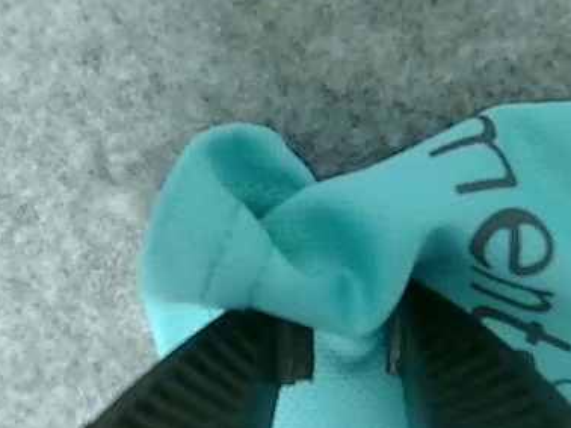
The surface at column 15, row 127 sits 12.3 centimeters from the camera.
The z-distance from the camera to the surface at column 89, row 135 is 12.2 centimeters.
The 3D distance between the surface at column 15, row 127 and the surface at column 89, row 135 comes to 1.3 centimeters.
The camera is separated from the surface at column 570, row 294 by 11.1 centimeters.
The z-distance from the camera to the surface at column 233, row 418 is 9.5 centimeters.
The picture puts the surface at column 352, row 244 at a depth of 11.0 centimeters.
